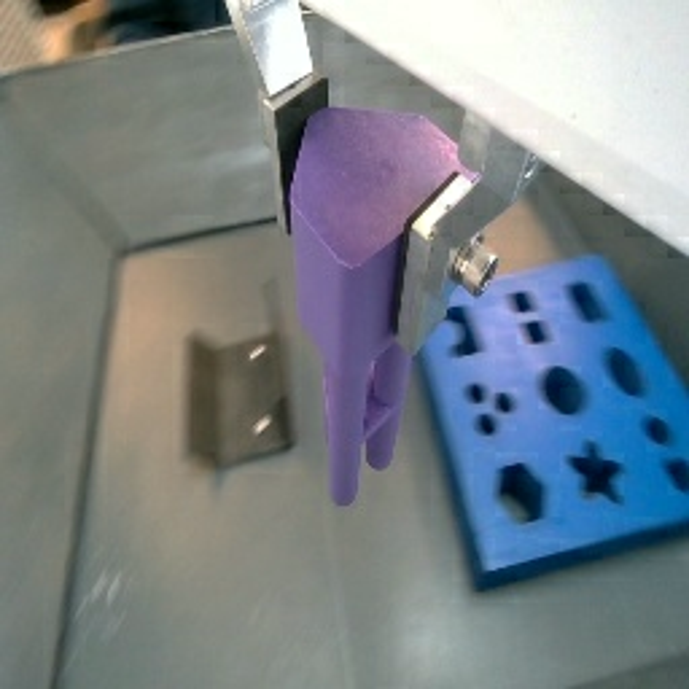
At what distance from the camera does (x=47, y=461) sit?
419 mm

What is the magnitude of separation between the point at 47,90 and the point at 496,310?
0.624 m

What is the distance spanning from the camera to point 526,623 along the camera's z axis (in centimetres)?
35.8

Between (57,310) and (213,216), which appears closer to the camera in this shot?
(57,310)

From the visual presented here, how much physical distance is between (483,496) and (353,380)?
26.1 centimetres

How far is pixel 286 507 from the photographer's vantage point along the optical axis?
420mm

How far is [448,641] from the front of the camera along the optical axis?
0.355m

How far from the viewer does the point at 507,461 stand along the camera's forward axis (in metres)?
0.374

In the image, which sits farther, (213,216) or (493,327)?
(213,216)

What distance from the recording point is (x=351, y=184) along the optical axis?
0.395 ft

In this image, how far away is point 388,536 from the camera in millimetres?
399

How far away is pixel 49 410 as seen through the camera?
44.2 cm

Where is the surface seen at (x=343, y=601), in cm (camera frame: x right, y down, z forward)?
(0.6, 17.3, 37.5)

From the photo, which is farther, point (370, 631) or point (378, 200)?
point (370, 631)

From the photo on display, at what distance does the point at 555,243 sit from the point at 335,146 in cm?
53.3

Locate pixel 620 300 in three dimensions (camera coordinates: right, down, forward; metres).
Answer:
(0.308, -0.036, 0.451)

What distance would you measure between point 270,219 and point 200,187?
10.7 cm

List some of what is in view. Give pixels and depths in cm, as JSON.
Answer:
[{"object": "short olive-brown U-shaped block", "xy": [243, 405], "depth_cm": 47.2}]
